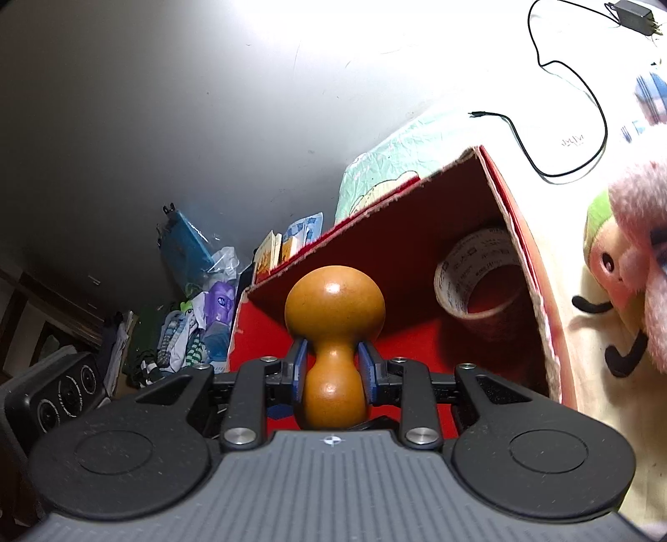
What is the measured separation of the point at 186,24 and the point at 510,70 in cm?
59.2

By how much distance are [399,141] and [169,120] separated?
0.516m

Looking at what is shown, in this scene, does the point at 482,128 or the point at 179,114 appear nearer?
the point at 482,128

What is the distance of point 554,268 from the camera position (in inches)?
8.88

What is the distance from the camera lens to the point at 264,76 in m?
0.501

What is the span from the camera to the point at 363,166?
1.957 ft

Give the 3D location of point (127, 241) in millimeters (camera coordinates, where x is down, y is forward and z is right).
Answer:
(-107, 1000, -790)

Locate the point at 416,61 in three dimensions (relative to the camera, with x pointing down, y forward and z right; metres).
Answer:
(-0.365, 0.444, 0.144)

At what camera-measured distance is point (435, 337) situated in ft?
0.954

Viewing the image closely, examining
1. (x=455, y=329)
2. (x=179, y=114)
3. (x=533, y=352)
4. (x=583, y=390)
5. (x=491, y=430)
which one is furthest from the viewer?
(x=179, y=114)

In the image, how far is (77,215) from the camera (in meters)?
0.910

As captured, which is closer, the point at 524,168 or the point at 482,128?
the point at 524,168

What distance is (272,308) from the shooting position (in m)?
0.376

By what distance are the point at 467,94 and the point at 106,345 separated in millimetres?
1490

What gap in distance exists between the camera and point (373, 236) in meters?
0.263

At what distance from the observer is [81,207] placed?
0.867 m

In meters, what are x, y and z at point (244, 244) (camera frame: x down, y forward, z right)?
(-0.076, 0.910, -0.269)

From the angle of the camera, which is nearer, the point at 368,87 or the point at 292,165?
the point at 368,87

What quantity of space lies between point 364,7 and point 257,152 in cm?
39.3

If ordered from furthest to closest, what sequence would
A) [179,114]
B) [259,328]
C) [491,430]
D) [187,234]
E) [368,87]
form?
[187,234] → [179,114] → [368,87] → [259,328] → [491,430]

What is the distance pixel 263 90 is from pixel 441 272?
50.4 centimetres

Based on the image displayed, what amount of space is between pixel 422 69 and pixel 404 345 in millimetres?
465

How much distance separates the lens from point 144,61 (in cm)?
45.9
